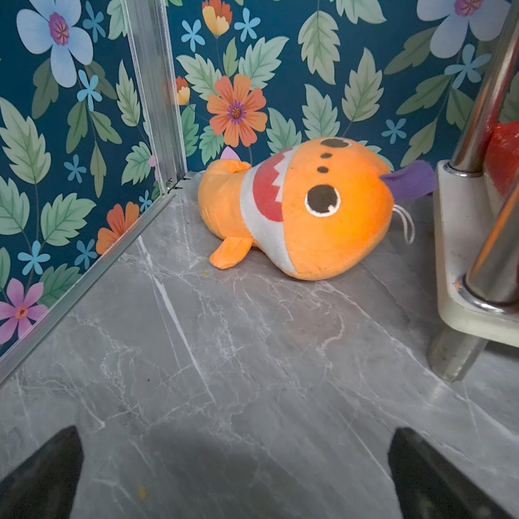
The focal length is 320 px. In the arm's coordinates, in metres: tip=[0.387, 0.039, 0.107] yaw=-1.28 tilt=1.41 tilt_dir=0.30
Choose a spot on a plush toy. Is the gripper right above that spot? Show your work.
Plush toy: pixel (305, 206)
Where the gripper would land: below the image
Error right in the image ≈ 0.051 m
Error up in the image ≈ 0.162 m
Image right, in the arm's axes = (cos(yaw), sin(yaw)) = (cos(-1.28), sin(-1.28)) = (0.287, -0.958)
Image up, in the arm's axes = (-sin(yaw), cos(yaw)) = (0.958, 0.287)
Move = error right × image right + error up × image up = 0.051 × (0.287, -0.958) + 0.162 × (0.958, 0.287) = (0.170, -0.002) m
Target = tip + move = (0.387, 0.039) + (0.170, -0.002) = (0.557, 0.037) m
Length of the move = √(0.170² + (-0.002)²) = 0.170 m
Lined up (within 0.02 m)? 0.170 ≥ 0.02, so no
